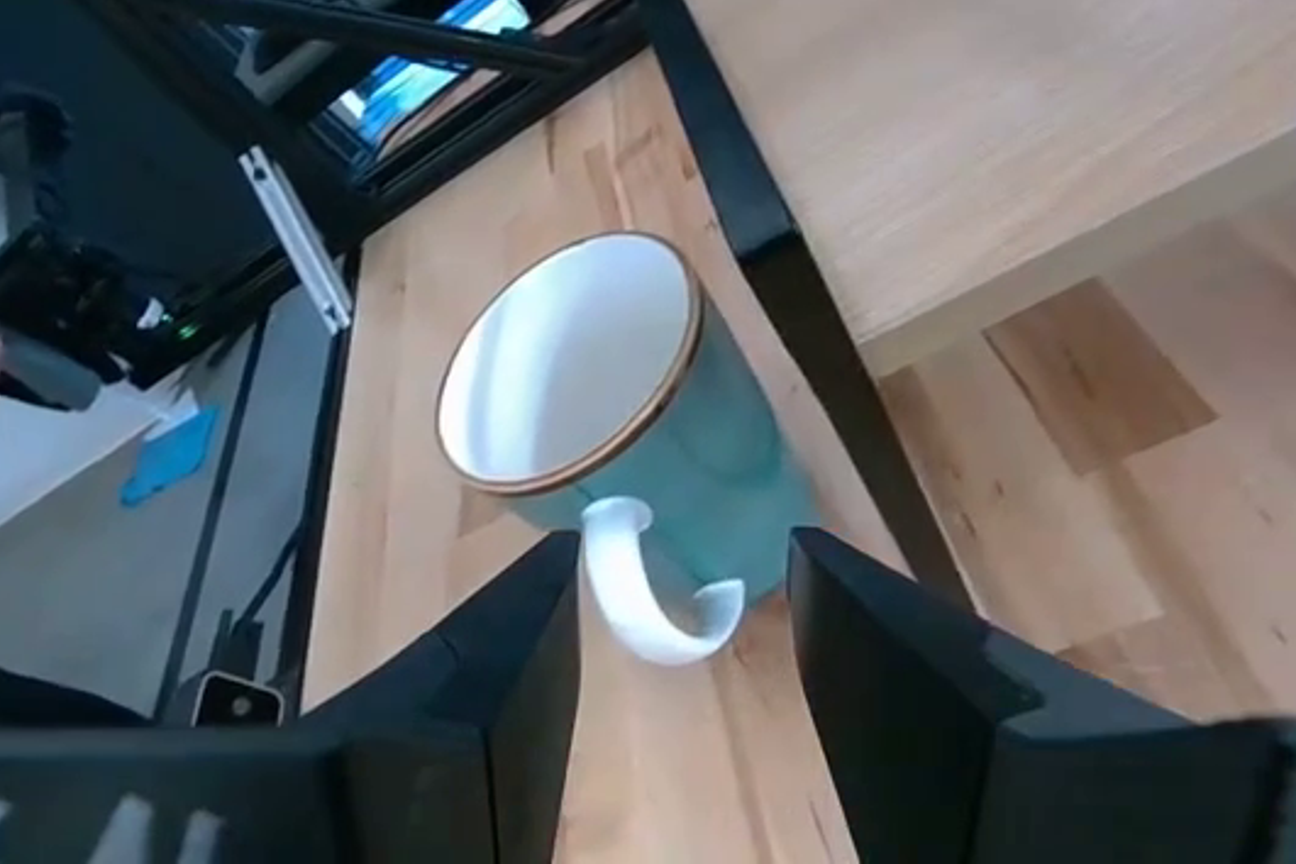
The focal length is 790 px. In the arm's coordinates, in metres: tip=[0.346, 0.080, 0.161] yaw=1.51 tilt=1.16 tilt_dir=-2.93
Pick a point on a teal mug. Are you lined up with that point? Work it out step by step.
Teal mug: pixel (608, 425)
Spot straight below the gripper: (986, 838)
Offset right in the image ≈ -0.046 m
Offset up in the image ≈ 0.082 m
Image right, in the arm's axes = (cos(yaw), sin(yaw)) = (cos(1.51), sin(1.51)) = (0.061, 0.998)
Image up, in the arm's axes = (-sin(yaw), cos(yaw)) = (-0.998, 0.061)
Move = offset right × image right + offset up × image up = -0.046 × (0.061, 0.998) + 0.082 × (-0.998, 0.061) = (-0.085, -0.041) m
Target = tip + move = (0.346, 0.080) + (-0.085, -0.041) = (0.261, 0.039) m
Length of the move = √((-0.085)² + (-0.041)²) = 0.094 m
Lined up (within 0.02 m)? 0.094 ≥ 0.02, so no
